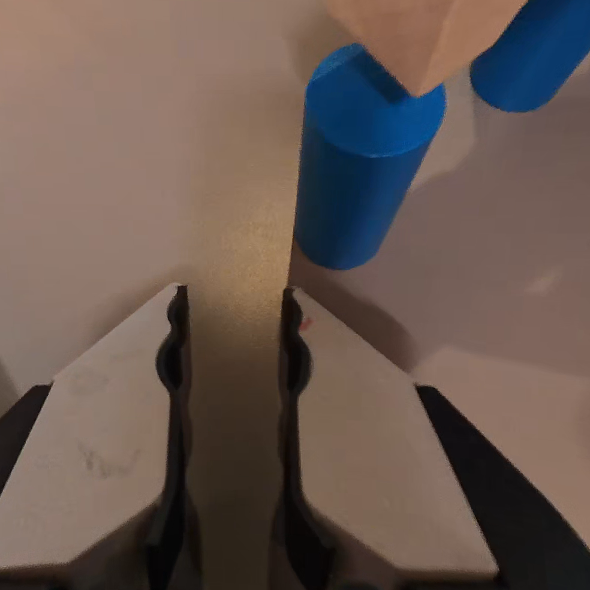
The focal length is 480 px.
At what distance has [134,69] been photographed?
18.4 cm

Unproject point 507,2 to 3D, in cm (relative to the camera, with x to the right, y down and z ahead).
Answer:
(3.1, -4.4, 8.2)

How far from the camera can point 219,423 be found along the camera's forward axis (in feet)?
0.470

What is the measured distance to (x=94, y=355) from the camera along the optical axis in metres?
0.097

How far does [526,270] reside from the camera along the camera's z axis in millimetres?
166

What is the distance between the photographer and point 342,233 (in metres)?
0.139

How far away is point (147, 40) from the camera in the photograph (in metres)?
0.188

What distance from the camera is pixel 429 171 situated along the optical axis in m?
0.176

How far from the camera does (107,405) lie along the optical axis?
8.4 cm

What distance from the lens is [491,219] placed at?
0.561 feet
